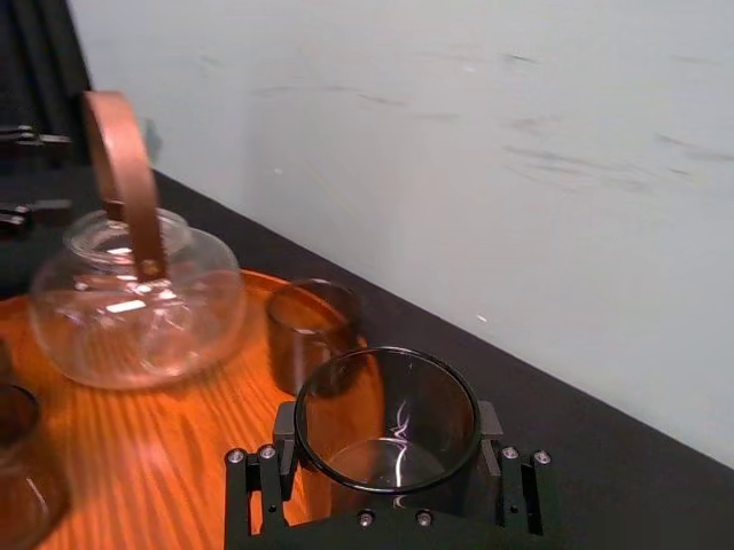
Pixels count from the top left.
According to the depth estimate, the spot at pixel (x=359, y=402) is 7.6 inches from the camera.
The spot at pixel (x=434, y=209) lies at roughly 15.8 inches from the camera.
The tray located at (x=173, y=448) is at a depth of 10.7 inches.
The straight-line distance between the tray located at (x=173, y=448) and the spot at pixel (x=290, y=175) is 13.4 inches.
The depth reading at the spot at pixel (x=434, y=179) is 15.4 inches.
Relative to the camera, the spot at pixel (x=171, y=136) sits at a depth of 27.5 inches.
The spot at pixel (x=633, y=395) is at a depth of 13.0 inches.
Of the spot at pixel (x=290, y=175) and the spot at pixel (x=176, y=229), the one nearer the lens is the spot at pixel (x=176, y=229).
